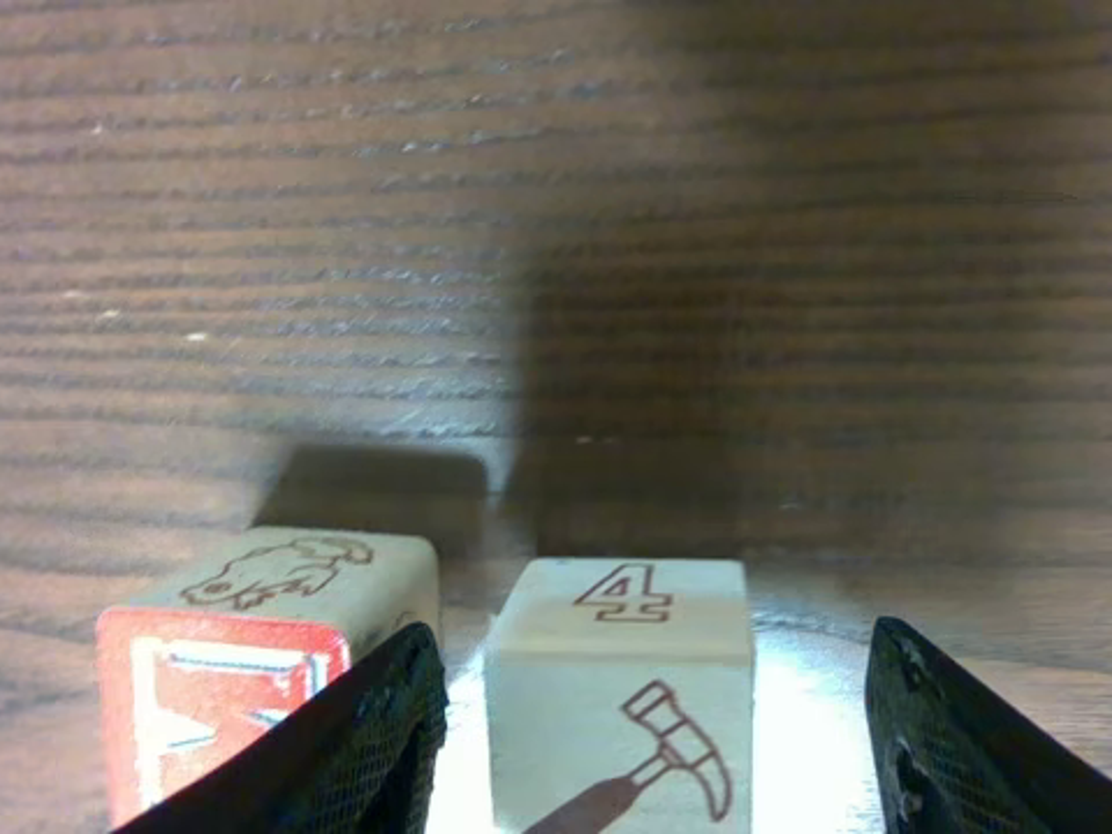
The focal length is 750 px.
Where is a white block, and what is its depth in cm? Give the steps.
Pixel: (619, 638)
Endpoints: (487, 696), (751, 696)
Size in pixels = 751 - 487 = 264 px
True size ≈ 2.9 cm
Depth = focal length * true size / size in pixels = 750 * 2.9 / 264 = 8.2 cm
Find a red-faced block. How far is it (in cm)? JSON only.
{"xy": [223, 647], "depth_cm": 8.3}
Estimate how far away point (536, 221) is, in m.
0.10
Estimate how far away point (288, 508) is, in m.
0.11
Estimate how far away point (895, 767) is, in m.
0.09
